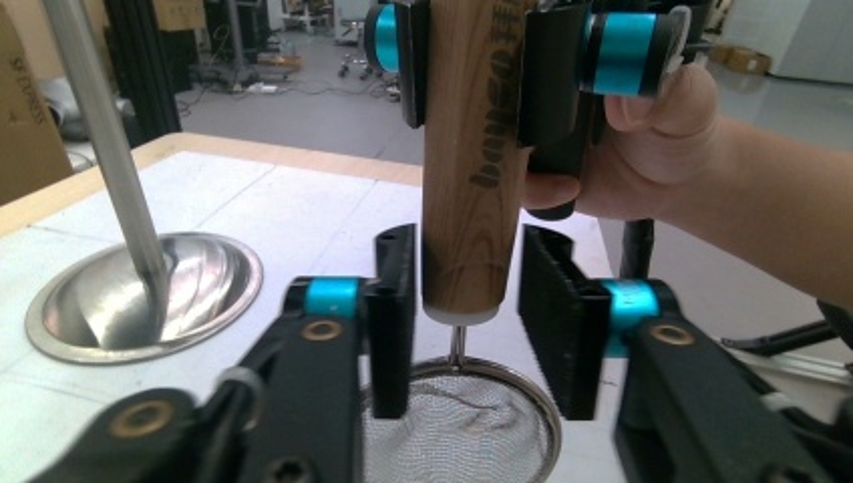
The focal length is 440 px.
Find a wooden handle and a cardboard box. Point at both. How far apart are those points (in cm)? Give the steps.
Wooden handle: pixel (475, 162), depth ≈ 8.0 cm
Cardboard box: pixel (33, 157), depth ≈ 150.4 cm
Difference in the image plane ≈ 140.3 cm
Depth difference = 150.4 - 8.0 = 142.4 cm
Distance = √(difference in the image plane² + depth difference²) = √(140.3² + 142.4²) = 199.9 cm
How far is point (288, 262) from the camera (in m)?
0.362
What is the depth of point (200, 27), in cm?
321.1
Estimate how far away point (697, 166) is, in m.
0.208
